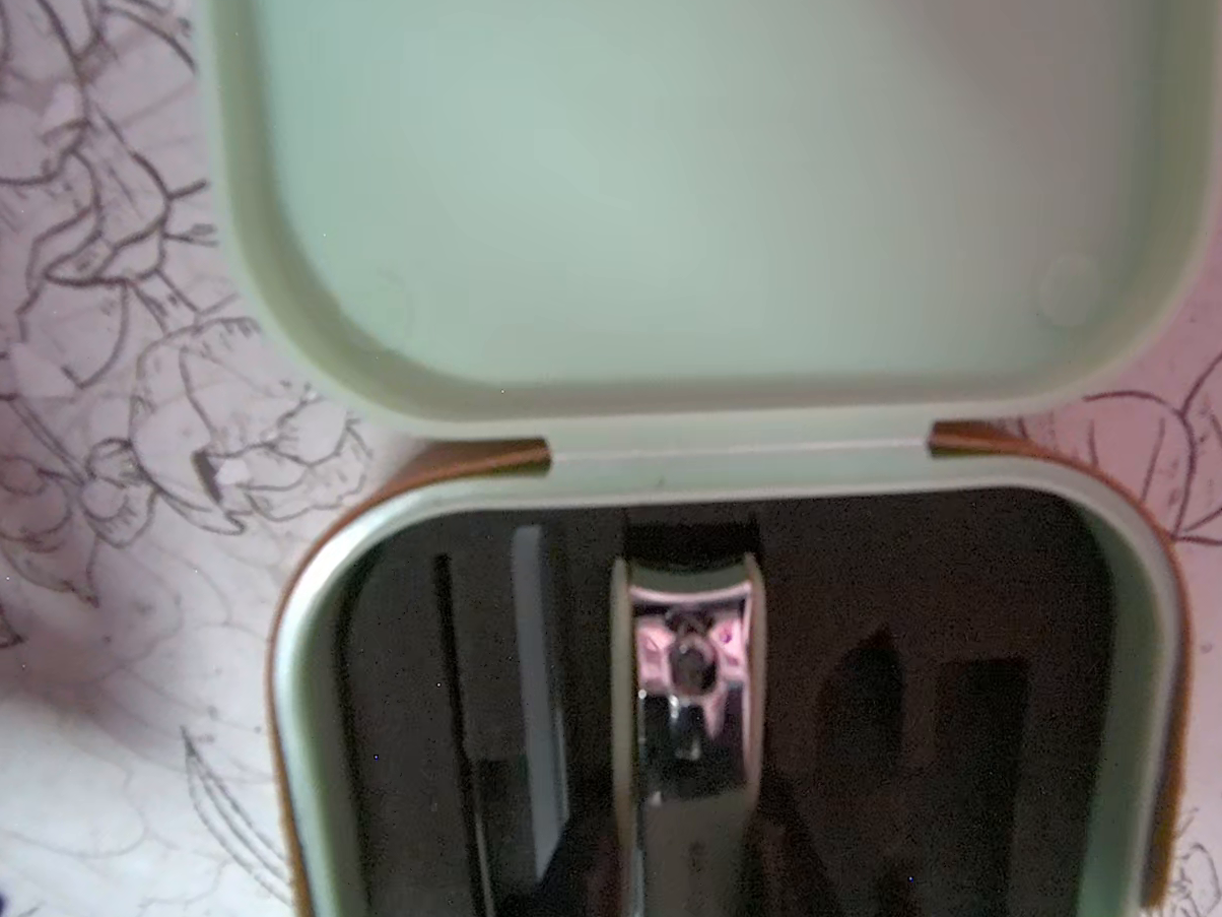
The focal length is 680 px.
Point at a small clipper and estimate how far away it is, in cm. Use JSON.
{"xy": [686, 616], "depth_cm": 7.9}
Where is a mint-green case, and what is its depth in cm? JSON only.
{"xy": [720, 151], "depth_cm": 8.1}
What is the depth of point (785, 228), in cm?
8.3
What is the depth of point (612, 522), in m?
0.084
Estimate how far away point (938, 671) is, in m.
0.092
